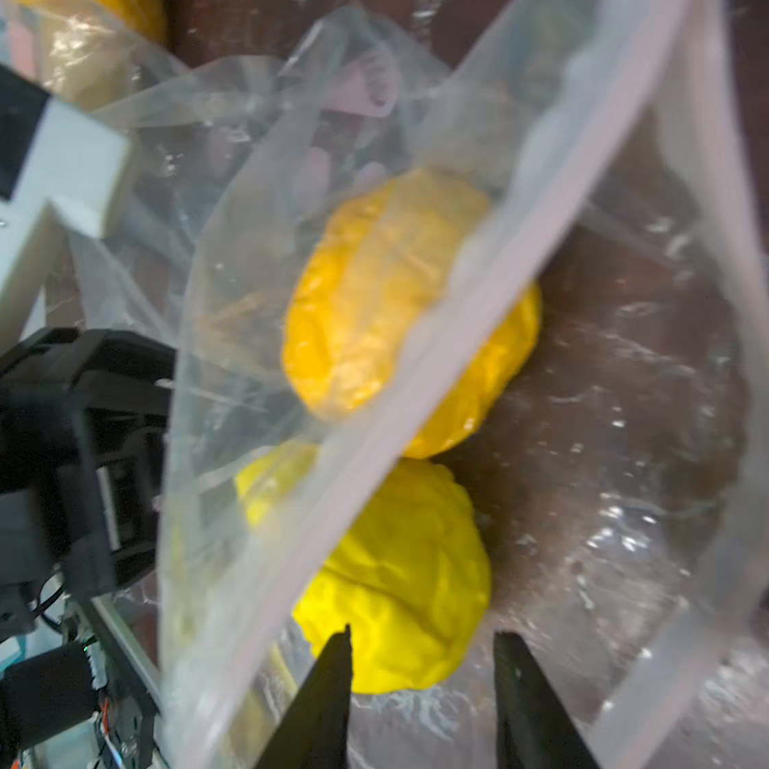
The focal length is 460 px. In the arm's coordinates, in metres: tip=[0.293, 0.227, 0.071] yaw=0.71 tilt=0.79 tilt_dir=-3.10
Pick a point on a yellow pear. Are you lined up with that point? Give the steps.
Yellow pear: at (400, 580)
Going straight down, the gripper lands at: (546, 568)
Gap right in the image ≈ -0.024 m
Gap up in the image ≈ 0.003 m
Image right, in the arm's axes = (cos(yaw), sin(yaw)) = (cos(0.71), sin(0.71)) = (0.758, 0.652)
Image up, in the arm's axes = (-sin(yaw), cos(yaw)) = (-0.652, 0.758)
Move = gap right × image right + gap up × image up = -0.024 × (0.758, 0.652) + 0.003 × (-0.652, 0.758) = (-0.020, -0.013) m
Goal = tip + move = (0.293, 0.227) + (-0.020, -0.013) = (0.273, 0.214) m
Length of the move = √((-0.020)² + (-0.013)²) = 0.024 m
Lined up (within 0.02 m)? 0.024 ≥ 0.02, so no
